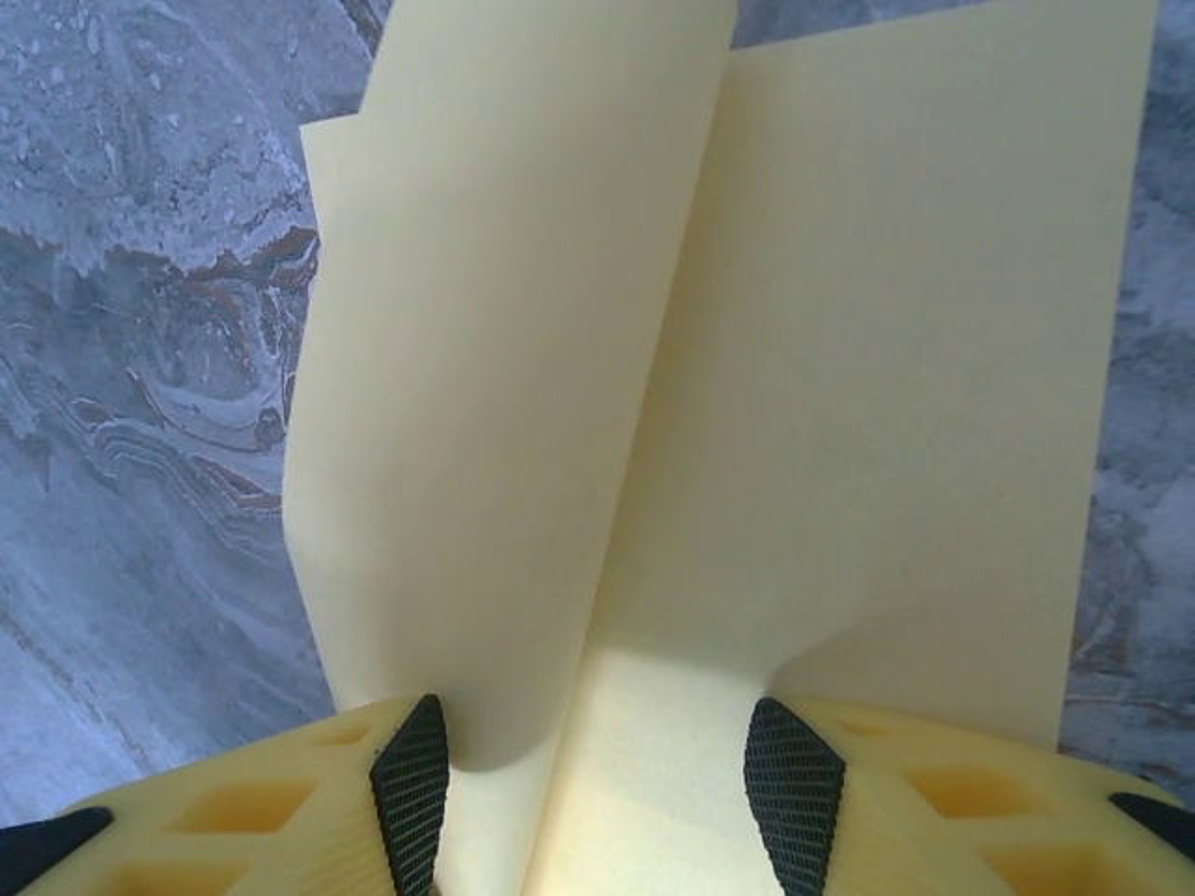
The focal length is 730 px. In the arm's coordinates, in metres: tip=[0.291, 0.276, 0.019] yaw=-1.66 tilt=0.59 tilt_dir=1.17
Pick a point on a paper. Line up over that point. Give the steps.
Paper: at (878, 374)
Where the gripper would land: (643, 689)
Error right in the image ≈ 0.028 m
Error up in the image ≈ 0.047 m
Image right, in the arm's axes = (cos(yaw), sin(yaw)) = (cos(-1.66), sin(-1.66)) = (-0.089, -0.996)
Image up, in the arm's axes = (-sin(yaw), cos(yaw)) = (0.996, -0.089)
Move = error right × image right + error up × image up = 0.028 × (-0.089, -0.996) + 0.047 × (0.996, -0.089) = (0.044, -0.032) m
Target = tip + move = (0.291, 0.276) + (0.044, -0.032) = (0.335, 0.244) m
Length of the move = √(0.044² + (-0.032)²) = 0.054 m
Lined up before the move (within 0.02 m)? 0.054 ≥ 0.02, so no
